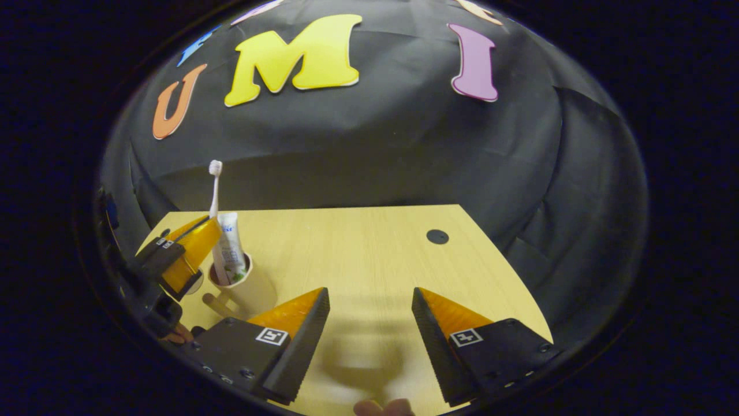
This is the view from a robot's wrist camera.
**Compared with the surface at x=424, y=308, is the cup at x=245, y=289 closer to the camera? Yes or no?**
No

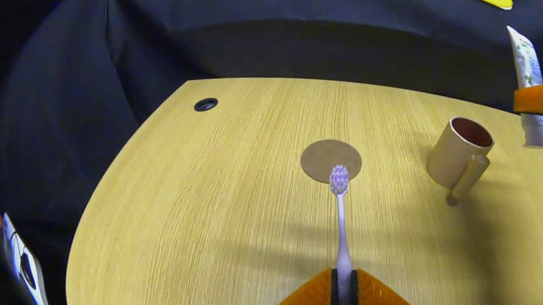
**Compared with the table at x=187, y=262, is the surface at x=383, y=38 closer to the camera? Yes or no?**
No

